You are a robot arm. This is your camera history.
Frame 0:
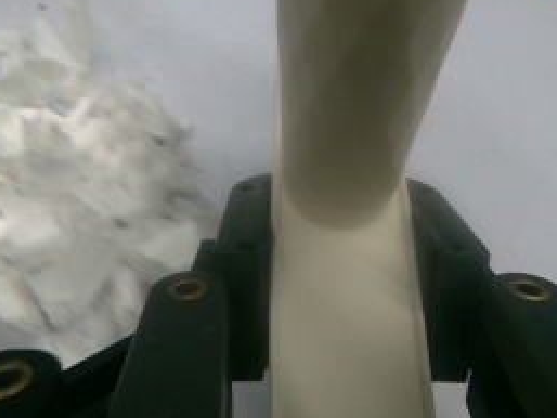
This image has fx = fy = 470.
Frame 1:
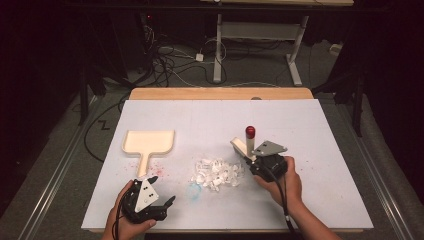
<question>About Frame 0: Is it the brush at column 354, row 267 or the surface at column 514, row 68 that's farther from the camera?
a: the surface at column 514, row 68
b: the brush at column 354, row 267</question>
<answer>a</answer>
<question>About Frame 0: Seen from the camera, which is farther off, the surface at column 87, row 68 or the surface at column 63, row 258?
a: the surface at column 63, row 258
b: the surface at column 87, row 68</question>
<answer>b</answer>
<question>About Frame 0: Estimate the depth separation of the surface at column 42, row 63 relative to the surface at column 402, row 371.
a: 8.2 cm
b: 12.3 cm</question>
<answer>b</answer>
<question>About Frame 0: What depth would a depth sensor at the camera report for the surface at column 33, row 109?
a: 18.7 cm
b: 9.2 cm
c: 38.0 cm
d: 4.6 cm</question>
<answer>a</answer>
